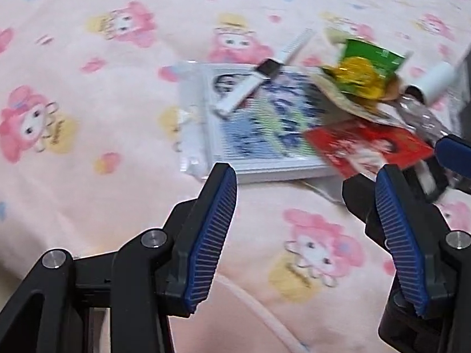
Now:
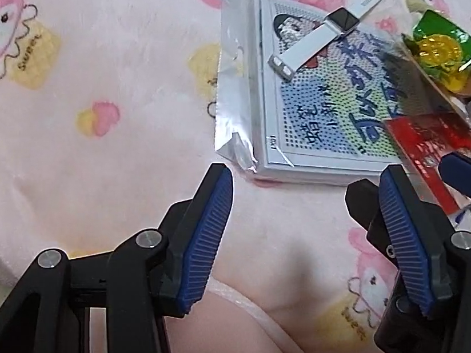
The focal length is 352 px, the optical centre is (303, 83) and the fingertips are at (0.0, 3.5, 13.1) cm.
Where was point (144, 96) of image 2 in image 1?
[133, 145]
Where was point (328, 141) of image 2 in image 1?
[259, 153]
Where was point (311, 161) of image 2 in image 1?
[247, 167]
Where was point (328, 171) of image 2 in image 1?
[260, 172]
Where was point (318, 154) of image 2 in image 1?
[252, 162]
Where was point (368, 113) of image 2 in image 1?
[291, 130]
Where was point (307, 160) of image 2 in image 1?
[244, 167]
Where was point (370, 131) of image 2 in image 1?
[292, 141]
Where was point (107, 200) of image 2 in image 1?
[119, 210]
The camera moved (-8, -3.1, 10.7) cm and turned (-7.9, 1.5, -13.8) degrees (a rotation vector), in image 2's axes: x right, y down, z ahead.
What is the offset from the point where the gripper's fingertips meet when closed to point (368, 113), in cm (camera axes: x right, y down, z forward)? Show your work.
Same point in image 1: (291, 130)
Lens distortion: small
Without the rotation = (291, 130) rotated by (7.9, -1.5, 13.8) degrees = (277, 76)
Shift in x = 277 - 368 = -91 px
Pixels from centre = 277 - 303 = -26 px
Depth = (focal length · move right - pixels from centre · move ahead) / shift = (352 · (-8) - (-26) · 10.7) / (-91) = (-2816 - (-278.2)) / (-91) = -2537.8 / (-91) = 27.9 cm
Right of the camera ≈ 5.3 cm
Down from the camera ≈ 2.5 cm
Offset = (right, down, depth) - fingertips = (5.3, 2.5, 27.9) - (0.0, 3.5, 13.1) = (5.3, -1.0, 14.8) cm
Between the fingers? no
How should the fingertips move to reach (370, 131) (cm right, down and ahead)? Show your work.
Same point in image 1: (292, 141)
Lens distortion: small
Without the rotation = (292, 141) rotated by (7.9, -1.5, 13.8) degrees = (275, 87)
Shift in x = 275 - 370 = -95 px
Pixels from centre = 275 - 303 = -28 px
Depth = (focal length · move right - pixels from centre · move ahead) / shift = (352 · (-8) - (-28) · 10.7) / (-95) = (-2816 - (-299.6)) / (-95) = -2516.4 / (-95) = 26.5 cm
Right of the camera = (x - centre x) · depth / focal length = (370 - 303) · 26.5 / 352 = 5.0 cm
Down from the camera = (y - centre y) · depth / focal length = (131 - 83) · 26.5 / 352 = 3.6 cm
Offset = (right, down, depth) - fingertips = (5.0, 3.6, 26.5) - (0.0, 3.5, 13.1) = (5.0, 0.1, 13.4) cm
Between the fingers? no
